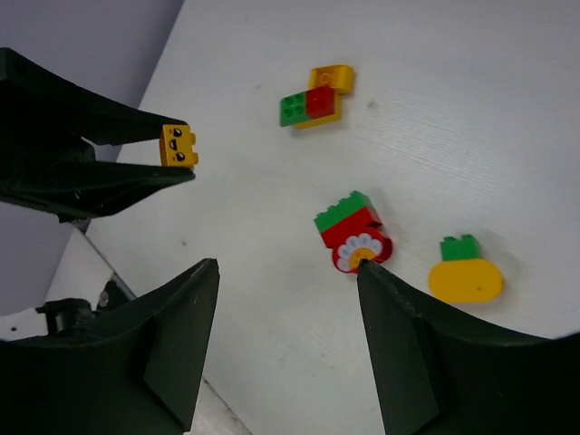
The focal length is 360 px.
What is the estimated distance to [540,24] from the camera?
1.139 ft

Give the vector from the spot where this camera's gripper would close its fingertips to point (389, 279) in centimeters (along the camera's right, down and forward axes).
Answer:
(3.3, -0.1, -3.5)

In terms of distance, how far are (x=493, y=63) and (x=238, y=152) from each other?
34.2 cm

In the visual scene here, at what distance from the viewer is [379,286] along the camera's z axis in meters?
0.111

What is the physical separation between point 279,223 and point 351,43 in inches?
9.94

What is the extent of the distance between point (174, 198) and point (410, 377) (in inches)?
22.52

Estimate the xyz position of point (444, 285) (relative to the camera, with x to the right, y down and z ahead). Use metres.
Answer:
(0.147, 0.064, 0.331)

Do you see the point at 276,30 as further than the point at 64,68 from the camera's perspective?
No

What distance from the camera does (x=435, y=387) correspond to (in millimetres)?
69

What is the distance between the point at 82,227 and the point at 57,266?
0.368 feet

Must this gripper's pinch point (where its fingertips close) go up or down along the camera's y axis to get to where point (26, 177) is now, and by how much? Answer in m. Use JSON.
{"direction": "up", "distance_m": 0.042}

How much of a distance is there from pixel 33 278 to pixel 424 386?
0.888m

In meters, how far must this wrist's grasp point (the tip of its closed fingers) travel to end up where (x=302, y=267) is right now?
0.306

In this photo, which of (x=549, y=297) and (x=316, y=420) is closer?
(x=549, y=297)

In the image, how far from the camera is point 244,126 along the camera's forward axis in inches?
21.42

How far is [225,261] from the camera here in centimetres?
52.4

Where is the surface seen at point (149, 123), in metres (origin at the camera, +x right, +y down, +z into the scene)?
(-0.100, -0.068, 0.261)

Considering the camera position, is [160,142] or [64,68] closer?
[160,142]

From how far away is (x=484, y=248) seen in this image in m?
0.344

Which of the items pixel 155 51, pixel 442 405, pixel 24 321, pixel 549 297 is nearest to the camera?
pixel 442 405

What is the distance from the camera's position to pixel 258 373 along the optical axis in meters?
0.462

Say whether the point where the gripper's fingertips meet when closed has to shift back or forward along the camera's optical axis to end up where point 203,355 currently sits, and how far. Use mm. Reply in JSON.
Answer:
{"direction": "back", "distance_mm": 23}

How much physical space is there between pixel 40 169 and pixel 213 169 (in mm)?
371

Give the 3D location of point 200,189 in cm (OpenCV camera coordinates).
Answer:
(-13.8, -4.2, 57.5)

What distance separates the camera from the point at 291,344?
1.453 feet

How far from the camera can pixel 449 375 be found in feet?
0.207

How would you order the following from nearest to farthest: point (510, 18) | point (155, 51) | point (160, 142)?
point (160, 142) < point (510, 18) < point (155, 51)
